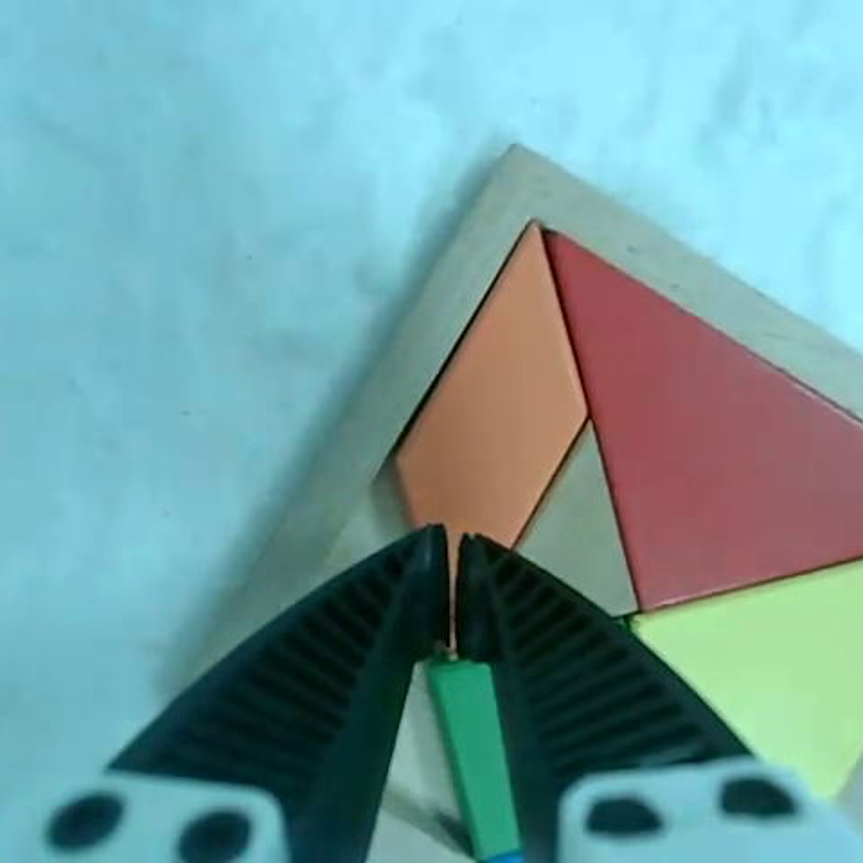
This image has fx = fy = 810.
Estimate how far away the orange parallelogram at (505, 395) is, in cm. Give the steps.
Actual span ≈ 2.5 cm
Edge pixels: (447, 361), (576, 437)
Apparent span = sqrt((576 - 447)^2 + (437 - 361)^2) = 150 px
Distance from the camera = focal length * actual span / apparent span = 810 * 2.5 / 150 = 13.5 cm
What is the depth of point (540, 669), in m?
0.093
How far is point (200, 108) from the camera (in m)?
0.137
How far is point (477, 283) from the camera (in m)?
0.137
